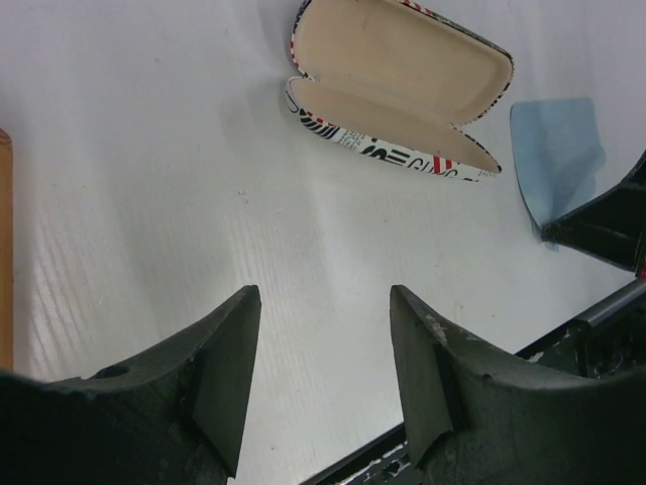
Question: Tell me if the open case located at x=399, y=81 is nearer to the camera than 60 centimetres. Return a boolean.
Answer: true

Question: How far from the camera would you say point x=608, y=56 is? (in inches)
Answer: 16.1 inches or so.

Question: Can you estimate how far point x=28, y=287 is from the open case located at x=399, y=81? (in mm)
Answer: That's roughly 245 millimetres.

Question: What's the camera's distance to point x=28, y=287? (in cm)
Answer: Somewhere near 18.2 centimetres.

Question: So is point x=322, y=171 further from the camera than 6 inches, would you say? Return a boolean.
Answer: true

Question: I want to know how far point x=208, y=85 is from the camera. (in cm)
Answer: Roughly 21.8 centimetres from the viewpoint.

